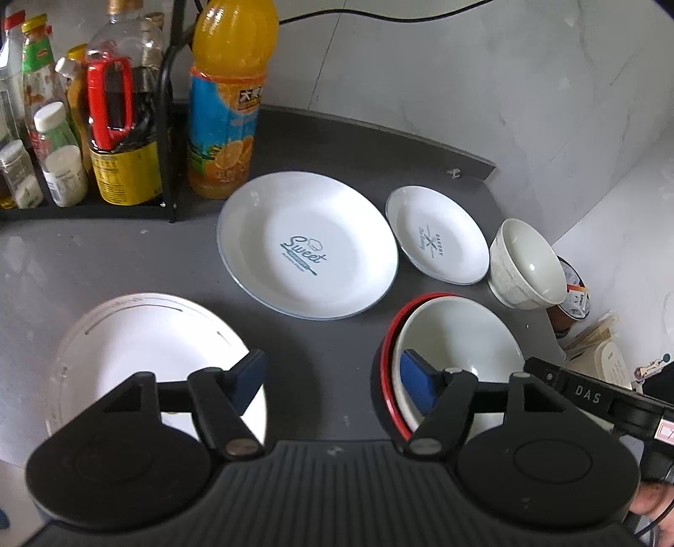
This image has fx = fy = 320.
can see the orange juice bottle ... Yes.
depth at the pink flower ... Not in this picture.
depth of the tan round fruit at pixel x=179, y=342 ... No tan round fruit in view.
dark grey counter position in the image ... x=105, y=261
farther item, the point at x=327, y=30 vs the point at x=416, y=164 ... The point at x=416, y=164.
